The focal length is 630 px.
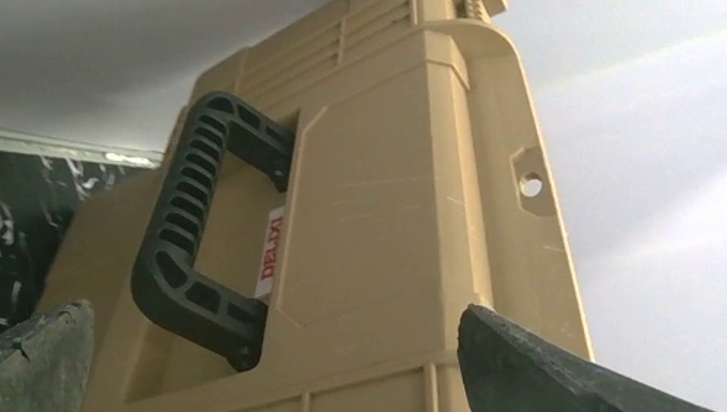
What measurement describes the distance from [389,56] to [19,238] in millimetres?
367

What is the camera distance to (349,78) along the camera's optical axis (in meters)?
0.352

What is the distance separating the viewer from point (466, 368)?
5.64 inches

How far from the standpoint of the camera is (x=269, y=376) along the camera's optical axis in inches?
9.35

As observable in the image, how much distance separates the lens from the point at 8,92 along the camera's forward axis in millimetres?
450

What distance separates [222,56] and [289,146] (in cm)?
18.9

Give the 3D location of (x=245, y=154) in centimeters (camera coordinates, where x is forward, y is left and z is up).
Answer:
(34.1, 6.5, 2.8)

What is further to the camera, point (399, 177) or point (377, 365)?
point (399, 177)

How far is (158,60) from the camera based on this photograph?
1.547ft

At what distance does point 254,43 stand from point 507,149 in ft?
0.865

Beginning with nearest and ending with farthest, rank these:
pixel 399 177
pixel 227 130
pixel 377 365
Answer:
pixel 377 365, pixel 399 177, pixel 227 130

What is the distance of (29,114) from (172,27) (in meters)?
0.176

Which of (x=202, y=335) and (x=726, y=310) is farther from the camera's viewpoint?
(x=726, y=310)

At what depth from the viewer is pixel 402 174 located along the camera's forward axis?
275mm

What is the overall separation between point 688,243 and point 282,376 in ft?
2.473

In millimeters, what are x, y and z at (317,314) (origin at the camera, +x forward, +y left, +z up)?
(246, 19, -43)

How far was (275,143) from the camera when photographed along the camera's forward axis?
34.0cm

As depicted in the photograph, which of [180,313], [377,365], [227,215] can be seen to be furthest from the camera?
[227,215]

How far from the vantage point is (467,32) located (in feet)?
1.132

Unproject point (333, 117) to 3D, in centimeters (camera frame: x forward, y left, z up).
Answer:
(33.4, 1.7, 4.6)

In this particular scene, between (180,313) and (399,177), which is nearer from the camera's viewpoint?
(180,313)

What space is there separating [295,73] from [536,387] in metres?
0.318

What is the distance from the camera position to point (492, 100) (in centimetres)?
32.6
